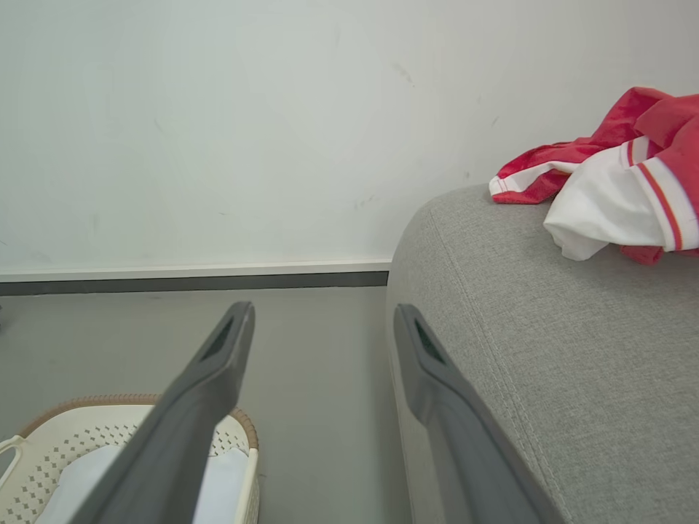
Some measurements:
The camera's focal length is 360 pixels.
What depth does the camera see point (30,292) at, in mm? 815
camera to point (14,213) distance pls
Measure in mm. 708
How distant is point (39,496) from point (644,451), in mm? 591
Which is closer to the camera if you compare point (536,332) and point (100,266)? point (536,332)
